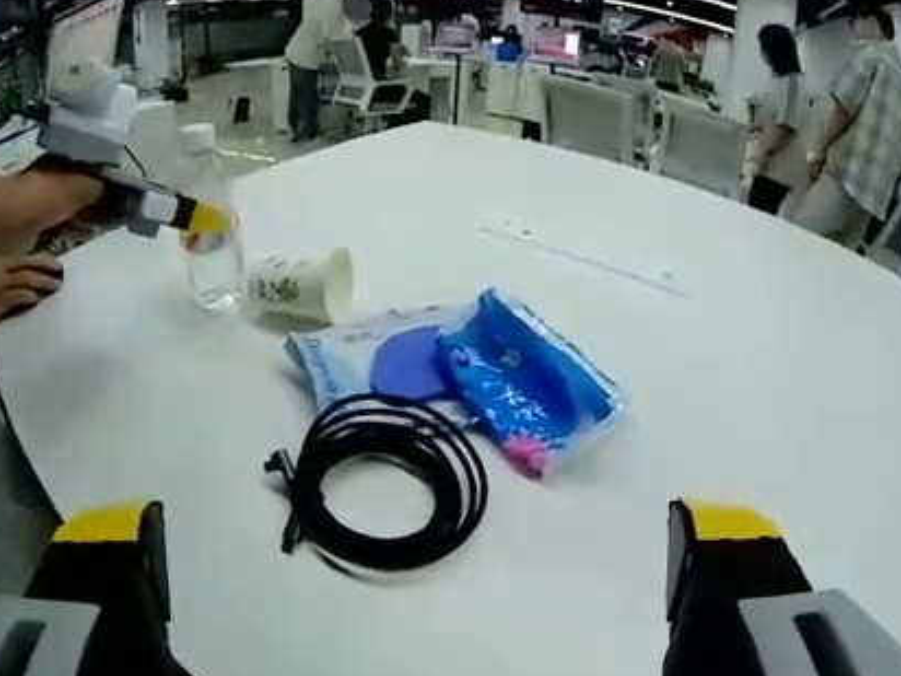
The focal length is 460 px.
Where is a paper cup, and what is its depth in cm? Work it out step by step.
Position in the image: (309, 289)
Edge pixels: (298, 260), (306, 318)
Apparent span = √((306 - 298)² + (318 - 260)²) = 59 px
Real span ≈ 5.1 cm
Depth = focal length · real span / apparent span = 460 · 5.1 / 59 = 39.8 cm
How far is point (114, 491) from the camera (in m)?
0.249
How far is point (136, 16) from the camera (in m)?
4.109
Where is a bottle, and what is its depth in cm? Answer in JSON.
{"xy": [213, 252], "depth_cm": 39.8}
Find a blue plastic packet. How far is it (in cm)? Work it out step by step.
Position in the image: (539, 394)
Edge pixels: (482, 423), (565, 339)
Apparent span = √((565 - 482)² + (423 - 339)²) = 118 px
Real span ≈ 8.6 cm
Depth = focal length · real span / apparent span = 460 · 8.6 / 118 = 33.5 cm
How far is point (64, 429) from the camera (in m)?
0.285
